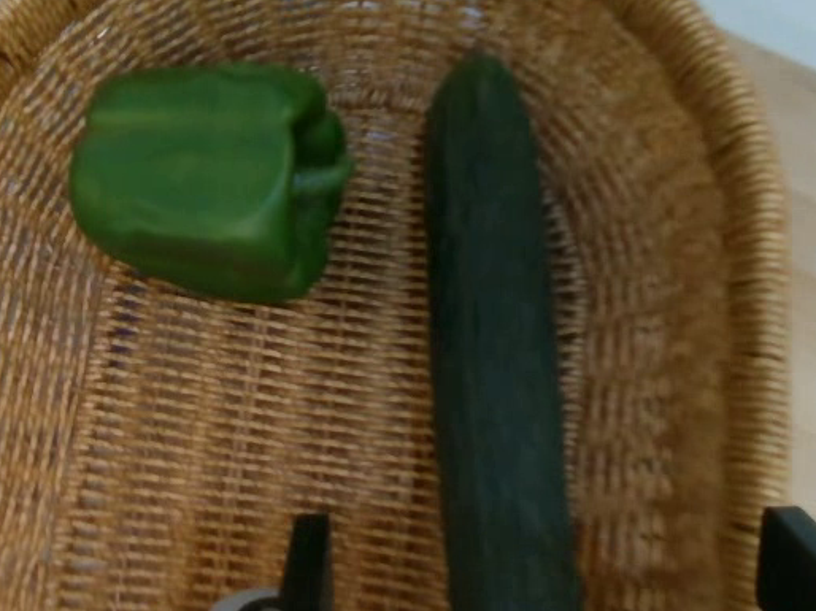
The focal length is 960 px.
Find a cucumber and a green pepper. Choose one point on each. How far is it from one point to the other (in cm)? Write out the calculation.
Cucumber: pixel (496, 389), depth ≈ 27.1 cm
Green pepper: pixel (210, 175), depth ≈ 28.9 cm
Offset across the image ≈ 10.5 cm
Depth offset = 28.9 - 27.1 = 1.8 cm
Straight-line distance = √(offset across the image² + depth offset²) = √(10.5² + 1.8²) = 10.7 cm
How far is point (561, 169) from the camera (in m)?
0.332
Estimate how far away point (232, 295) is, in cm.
33.1
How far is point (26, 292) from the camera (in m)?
0.341
